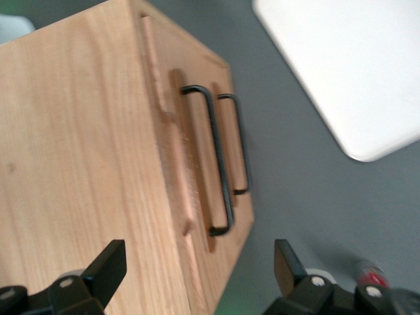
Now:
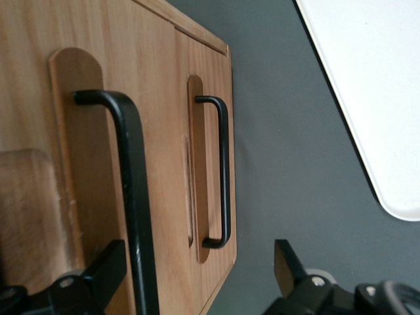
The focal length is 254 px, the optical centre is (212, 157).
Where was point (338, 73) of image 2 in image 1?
[303, 71]
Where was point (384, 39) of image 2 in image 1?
[327, 46]
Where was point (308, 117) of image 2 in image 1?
[288, 104]
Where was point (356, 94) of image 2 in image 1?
[317, 83]
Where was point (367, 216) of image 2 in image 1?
[341, 165]
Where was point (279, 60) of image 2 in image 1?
[262, 69]
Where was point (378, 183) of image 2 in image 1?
[344, 140]
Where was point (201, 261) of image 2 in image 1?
[235, 206]
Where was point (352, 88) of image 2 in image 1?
[314, 79]
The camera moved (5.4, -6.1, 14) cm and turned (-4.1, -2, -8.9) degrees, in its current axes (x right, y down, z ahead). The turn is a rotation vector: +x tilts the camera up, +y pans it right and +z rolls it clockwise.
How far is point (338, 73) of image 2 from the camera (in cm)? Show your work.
Match in image 1: (303, 71)
Lens distortion: small
Without the rotation = (303, 71) rotated by (4.1, 2, 8.9) degrees = (330, 65)
Parallax in x = 330 - 338 = -8 px, too small to triangulate
Depth: about 32.2 cm
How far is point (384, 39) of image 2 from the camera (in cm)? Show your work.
Match in image 1: (327, 46)
Lens distortion: small
Without the rotation = (327, 46) rotated by (4.1, 2, 8.9) degrees = (360, 43)
Parallax in x = 360 - 384 = -24 px
Pixels from centre = 360 - 212 = 148 px
Depth = (focal length * move right - pixels from centre * move ahead) / parallax = (254 * 5.4 - 148 * 14) / (-24) = (1371.6 - 2072) / (-24) = -700.4 / (-24) = 29.2 cm
